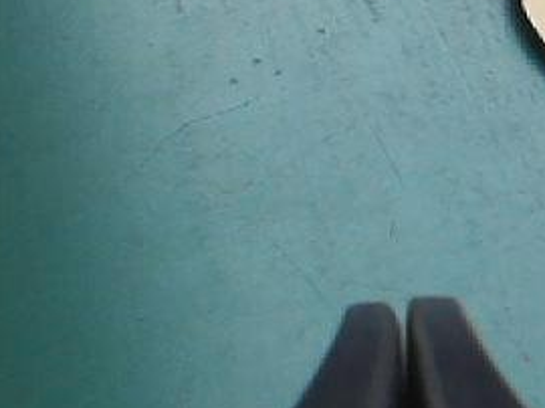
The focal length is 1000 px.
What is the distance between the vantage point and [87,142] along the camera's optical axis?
36.4 centimetres

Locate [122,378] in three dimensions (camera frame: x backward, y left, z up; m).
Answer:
(-0.306, 0.043, -0.050)

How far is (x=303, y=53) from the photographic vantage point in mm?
388

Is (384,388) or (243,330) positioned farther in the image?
(243,330)

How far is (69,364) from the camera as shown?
0.310m

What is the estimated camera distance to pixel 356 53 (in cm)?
38.7

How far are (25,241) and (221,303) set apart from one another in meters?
0.069

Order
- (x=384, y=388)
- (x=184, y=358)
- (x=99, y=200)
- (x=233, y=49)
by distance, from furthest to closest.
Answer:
(x=233, y=49) → (x=99, y=200) → (x=184, y=358) → (x=384, y=388)

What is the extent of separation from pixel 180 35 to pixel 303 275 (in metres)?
0.125

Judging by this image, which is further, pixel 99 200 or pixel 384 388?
pixel 99 200

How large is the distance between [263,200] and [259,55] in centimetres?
7.2

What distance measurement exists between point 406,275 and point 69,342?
104mm

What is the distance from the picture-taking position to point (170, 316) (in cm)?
31.8

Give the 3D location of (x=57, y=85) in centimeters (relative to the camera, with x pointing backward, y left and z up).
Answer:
(-38.3, 7.9, 4.5)

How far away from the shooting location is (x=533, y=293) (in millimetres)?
314

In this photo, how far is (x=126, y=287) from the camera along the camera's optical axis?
0.325 meters

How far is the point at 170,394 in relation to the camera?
0.988ft

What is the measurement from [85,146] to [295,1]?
0.107 m

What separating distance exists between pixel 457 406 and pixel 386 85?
292 millimetres

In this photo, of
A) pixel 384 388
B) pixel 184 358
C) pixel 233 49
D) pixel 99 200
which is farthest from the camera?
pixel 233 49

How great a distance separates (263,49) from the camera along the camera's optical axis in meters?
0.391

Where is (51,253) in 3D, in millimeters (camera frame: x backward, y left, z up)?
(-335, 70, -15)

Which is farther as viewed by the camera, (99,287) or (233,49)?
(233,49)
